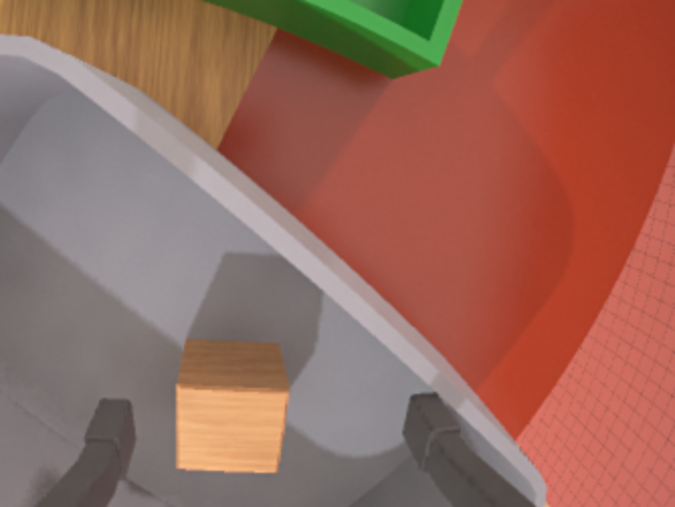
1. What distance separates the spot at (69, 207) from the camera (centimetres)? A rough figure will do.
15 cm
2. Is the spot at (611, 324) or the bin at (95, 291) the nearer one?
the bin at (95, 291)
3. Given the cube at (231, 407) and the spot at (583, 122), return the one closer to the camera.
the cube at (231, 407)
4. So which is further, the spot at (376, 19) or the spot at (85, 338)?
the spot at (85, 338)
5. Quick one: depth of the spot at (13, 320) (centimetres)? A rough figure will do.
15 cm
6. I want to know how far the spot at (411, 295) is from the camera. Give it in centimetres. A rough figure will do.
19 cm
